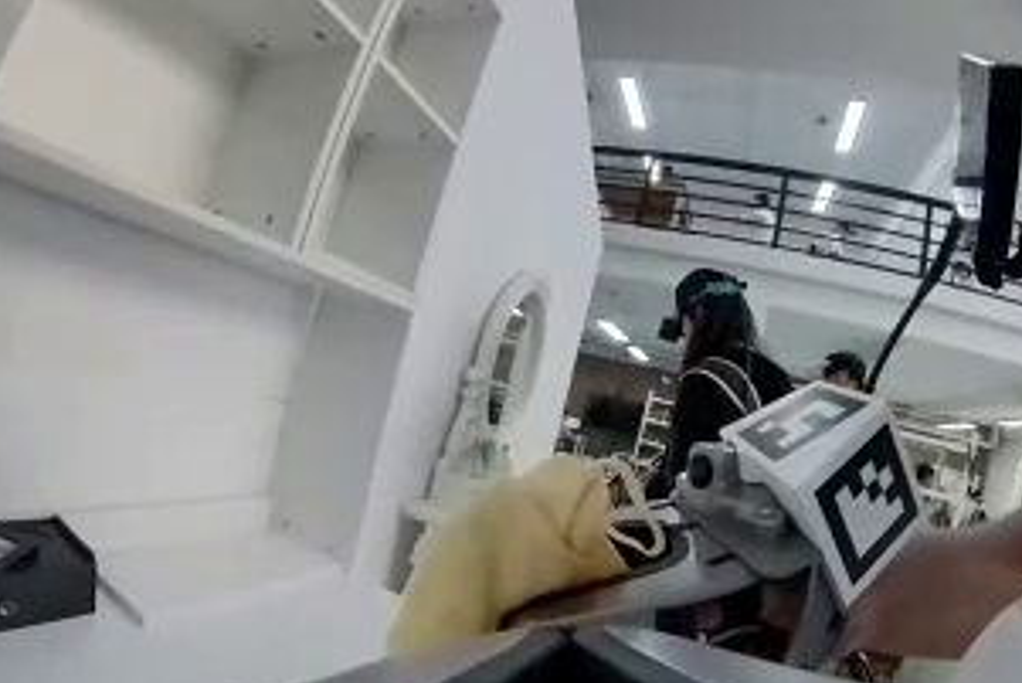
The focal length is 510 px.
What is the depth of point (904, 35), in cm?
360.9
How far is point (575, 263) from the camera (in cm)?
250.0
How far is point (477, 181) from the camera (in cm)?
144.0
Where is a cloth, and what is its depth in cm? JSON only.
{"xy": [534, 538], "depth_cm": 18.3}
